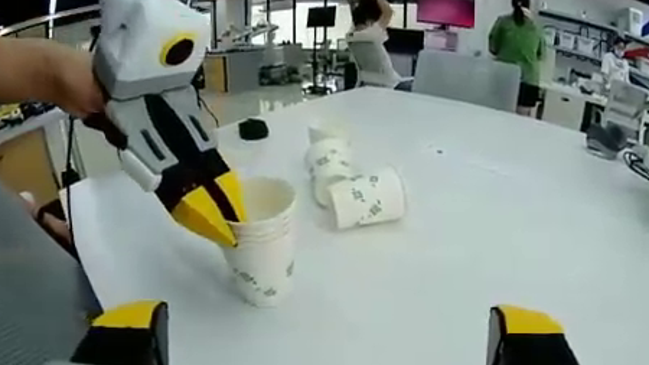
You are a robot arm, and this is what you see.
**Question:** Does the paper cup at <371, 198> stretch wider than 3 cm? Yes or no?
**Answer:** yes

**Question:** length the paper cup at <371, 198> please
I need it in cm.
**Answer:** 8 cm

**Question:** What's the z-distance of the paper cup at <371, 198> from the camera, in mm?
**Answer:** 339 mm

